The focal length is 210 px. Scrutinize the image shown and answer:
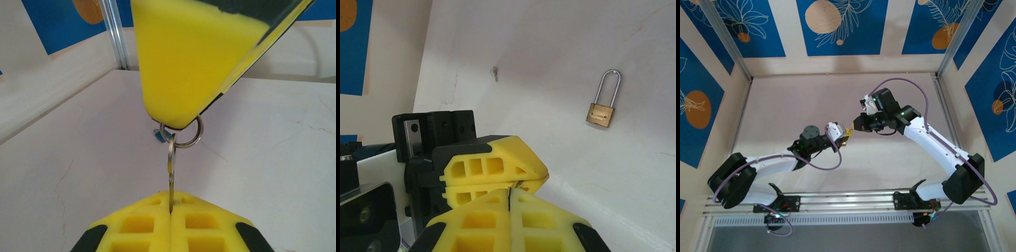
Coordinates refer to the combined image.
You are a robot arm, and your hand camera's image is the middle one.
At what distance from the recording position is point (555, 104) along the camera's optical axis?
32.1 centimetres

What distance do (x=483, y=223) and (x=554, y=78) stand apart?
0.935 ft

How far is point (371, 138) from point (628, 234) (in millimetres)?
711

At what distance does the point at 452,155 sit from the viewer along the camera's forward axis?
5.09 inches

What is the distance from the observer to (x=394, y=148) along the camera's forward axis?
0.188 meters

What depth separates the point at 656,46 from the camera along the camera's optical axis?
0.773ft

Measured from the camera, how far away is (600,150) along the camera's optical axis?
276 mm

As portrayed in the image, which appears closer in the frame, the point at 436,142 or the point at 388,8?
the point at 436,142

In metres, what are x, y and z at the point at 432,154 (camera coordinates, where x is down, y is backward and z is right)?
(0.018, -0.133, -0.048)

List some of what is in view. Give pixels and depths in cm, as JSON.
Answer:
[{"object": "brass padlock", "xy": [601, 107], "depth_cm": 26.5}]

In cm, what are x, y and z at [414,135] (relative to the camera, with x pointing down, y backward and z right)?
(0.7, -15.0, -6.7)

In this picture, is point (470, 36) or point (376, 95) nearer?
point (470, 36)

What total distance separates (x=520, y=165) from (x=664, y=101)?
0.208 meters

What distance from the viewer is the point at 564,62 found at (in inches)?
12.25

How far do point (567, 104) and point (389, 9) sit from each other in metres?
0.558

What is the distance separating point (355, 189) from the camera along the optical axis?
10.0 cm

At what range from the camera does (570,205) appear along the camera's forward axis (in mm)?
303

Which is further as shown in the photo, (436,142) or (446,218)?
(436,142)
